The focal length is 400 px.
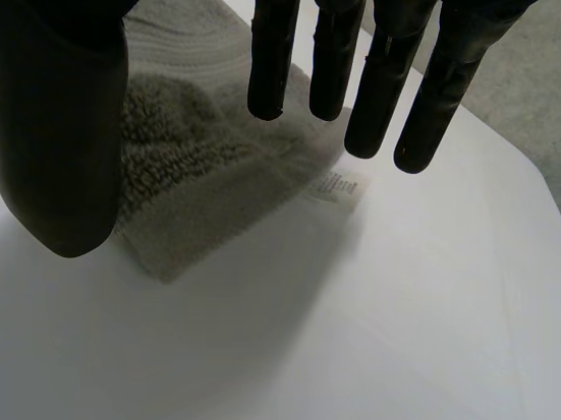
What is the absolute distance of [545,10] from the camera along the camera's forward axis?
52.1cm

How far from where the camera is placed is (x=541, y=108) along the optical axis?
0.573 metres

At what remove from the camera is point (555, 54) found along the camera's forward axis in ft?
1.766

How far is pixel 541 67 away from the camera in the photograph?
0.551 meters

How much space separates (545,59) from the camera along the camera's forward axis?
54.5cm

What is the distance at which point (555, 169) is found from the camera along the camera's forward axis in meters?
0.603

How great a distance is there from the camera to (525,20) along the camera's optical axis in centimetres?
53.2

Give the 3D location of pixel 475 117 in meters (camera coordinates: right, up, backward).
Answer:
(0.291, 0.138, -0.606)

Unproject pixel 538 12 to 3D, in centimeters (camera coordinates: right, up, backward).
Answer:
(33.0, 25.3, -52.5)

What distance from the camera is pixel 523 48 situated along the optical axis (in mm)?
547

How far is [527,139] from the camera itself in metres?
0.598

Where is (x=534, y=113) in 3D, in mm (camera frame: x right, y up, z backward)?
(360, 138, -580)
